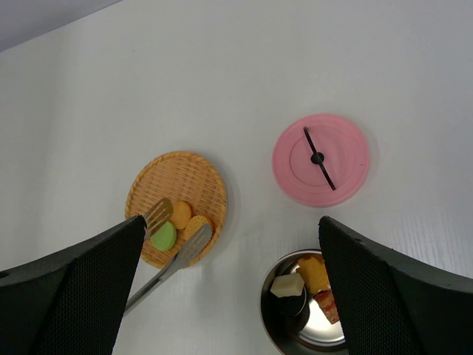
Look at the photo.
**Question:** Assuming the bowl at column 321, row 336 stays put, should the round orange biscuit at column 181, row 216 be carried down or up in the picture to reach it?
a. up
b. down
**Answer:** b.

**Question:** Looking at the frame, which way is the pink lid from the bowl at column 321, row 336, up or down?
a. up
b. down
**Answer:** a.

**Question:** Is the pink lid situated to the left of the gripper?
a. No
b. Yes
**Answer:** a.

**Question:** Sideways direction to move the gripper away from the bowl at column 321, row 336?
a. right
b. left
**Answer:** b.

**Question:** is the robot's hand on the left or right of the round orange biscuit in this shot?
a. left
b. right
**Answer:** b.

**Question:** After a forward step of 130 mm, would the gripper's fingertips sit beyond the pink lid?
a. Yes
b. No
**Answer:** b.

